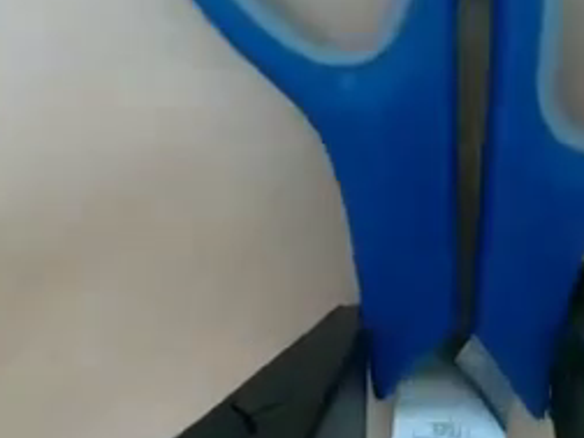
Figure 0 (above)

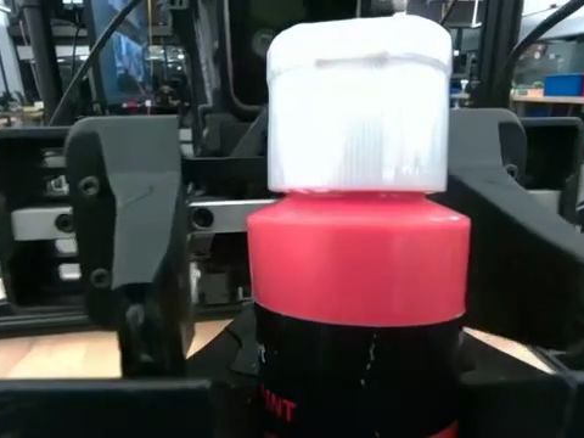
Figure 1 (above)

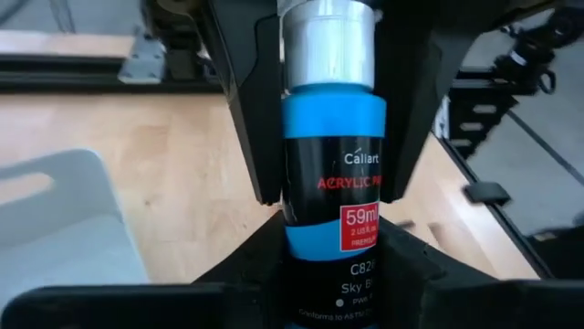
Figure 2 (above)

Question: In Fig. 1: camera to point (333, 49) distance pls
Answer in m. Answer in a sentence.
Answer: The camera is 0.065 m from point (333, 49).

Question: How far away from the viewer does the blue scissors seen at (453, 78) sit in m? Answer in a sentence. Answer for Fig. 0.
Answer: It's 0.088 m away.

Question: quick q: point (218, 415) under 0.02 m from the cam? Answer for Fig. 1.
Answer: no

